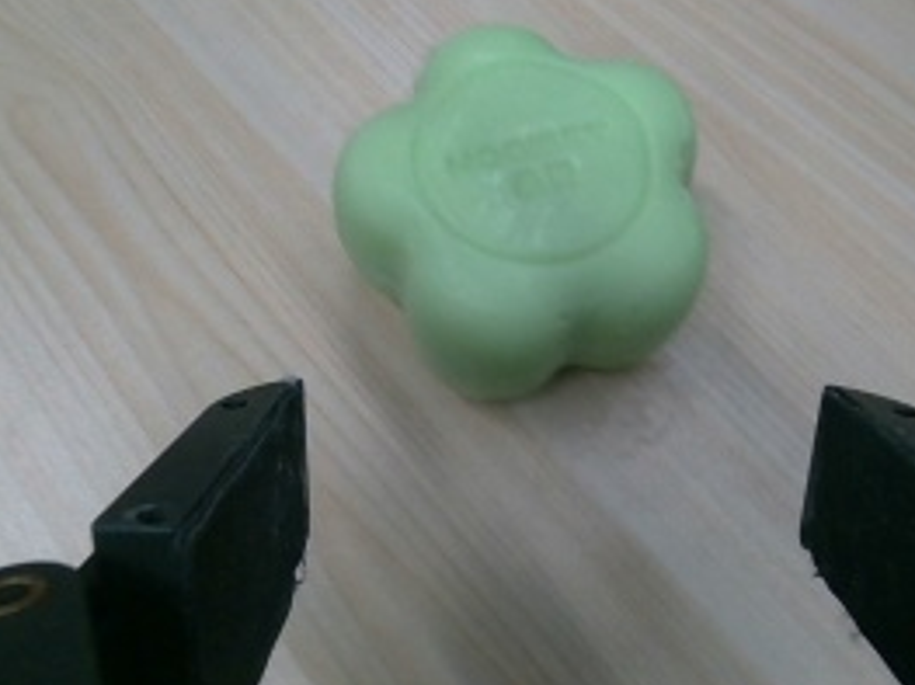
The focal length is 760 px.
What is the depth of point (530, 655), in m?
0.13
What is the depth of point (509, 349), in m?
0.12
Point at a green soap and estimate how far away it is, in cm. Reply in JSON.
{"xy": [516, 213], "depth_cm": 11.9}
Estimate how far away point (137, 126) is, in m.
0.16
